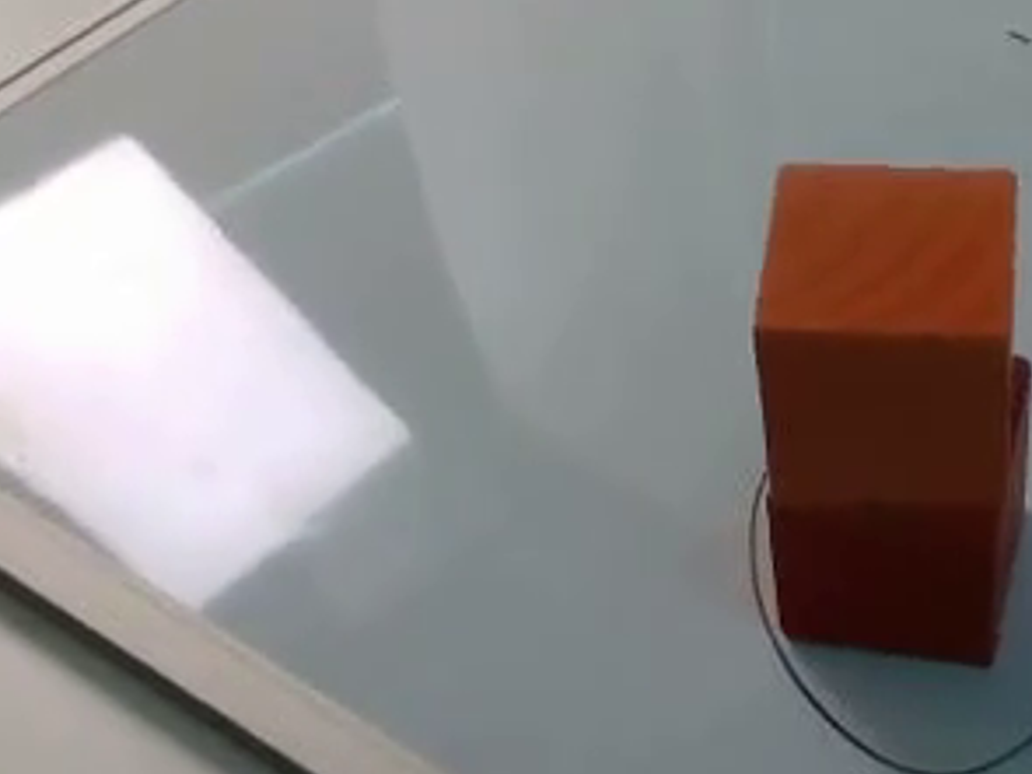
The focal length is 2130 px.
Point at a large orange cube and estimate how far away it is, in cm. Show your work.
Position in the image: (883, 295)
Edge pixels: (879, 501), (889, 169)
Size in the image = √((889 − 879)² + (501 − 169)²) = 332 px
Real size ≈ 6.8 cm
Distance from the camera = focal length × real size ÷ size in the image = 2130 × 6.8 ÷ 332 = 43.6 cm
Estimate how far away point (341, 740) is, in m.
0.477
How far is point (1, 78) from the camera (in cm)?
64.8
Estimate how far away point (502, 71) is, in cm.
63.7
